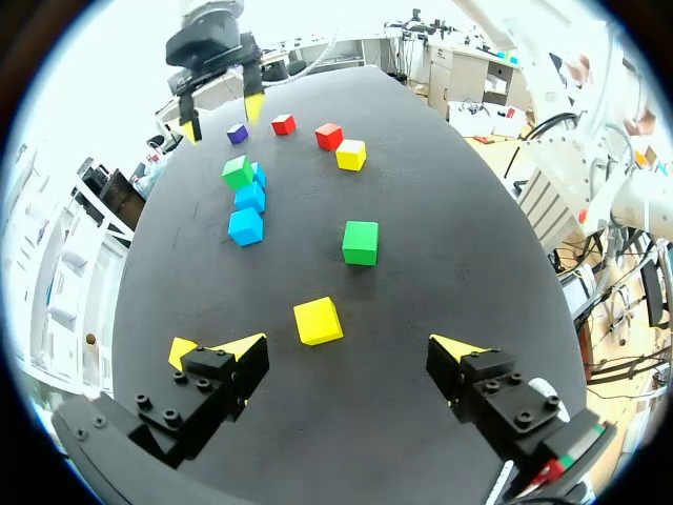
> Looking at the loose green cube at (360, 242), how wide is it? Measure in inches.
1.2 inches
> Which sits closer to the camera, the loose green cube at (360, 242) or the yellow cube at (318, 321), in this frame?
The yellow cube
